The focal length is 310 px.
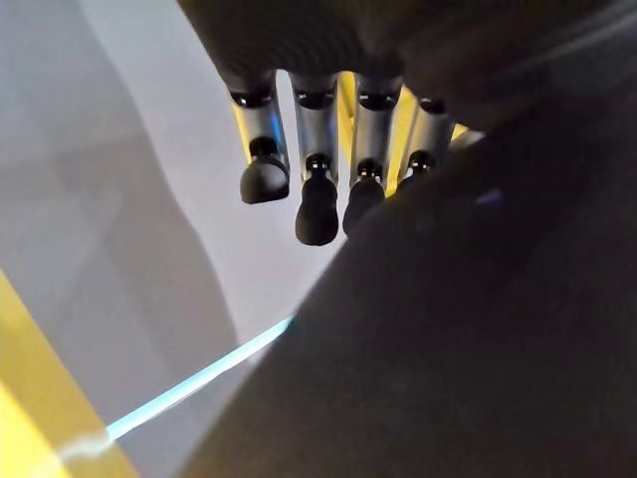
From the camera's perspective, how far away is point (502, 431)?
3.7cm

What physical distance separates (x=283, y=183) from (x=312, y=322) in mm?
62

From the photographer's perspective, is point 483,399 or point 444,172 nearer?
point 483,399

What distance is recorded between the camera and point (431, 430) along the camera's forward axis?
40mm

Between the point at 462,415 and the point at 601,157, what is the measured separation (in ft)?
0.146

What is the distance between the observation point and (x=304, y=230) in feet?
0.361

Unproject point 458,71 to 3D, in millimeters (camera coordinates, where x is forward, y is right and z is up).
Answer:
(49, 21, 29)

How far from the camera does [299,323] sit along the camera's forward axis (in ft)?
0.198

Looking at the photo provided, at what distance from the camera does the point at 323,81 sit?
3.49 inches

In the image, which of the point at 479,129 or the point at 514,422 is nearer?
the point at 514,422

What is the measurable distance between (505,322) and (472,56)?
3.9 cm

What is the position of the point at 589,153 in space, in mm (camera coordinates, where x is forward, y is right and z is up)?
(49, 42, 16)

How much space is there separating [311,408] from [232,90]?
75mm

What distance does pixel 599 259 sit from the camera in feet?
0.140

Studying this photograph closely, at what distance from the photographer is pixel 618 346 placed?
0.135 ft

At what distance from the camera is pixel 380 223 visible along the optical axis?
0.061 m

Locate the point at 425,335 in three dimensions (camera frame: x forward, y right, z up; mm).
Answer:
(47, 15, -12)

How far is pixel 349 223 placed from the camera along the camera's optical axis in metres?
0.109

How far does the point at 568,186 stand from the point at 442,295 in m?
0.026

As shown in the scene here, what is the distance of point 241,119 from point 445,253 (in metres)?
0.076
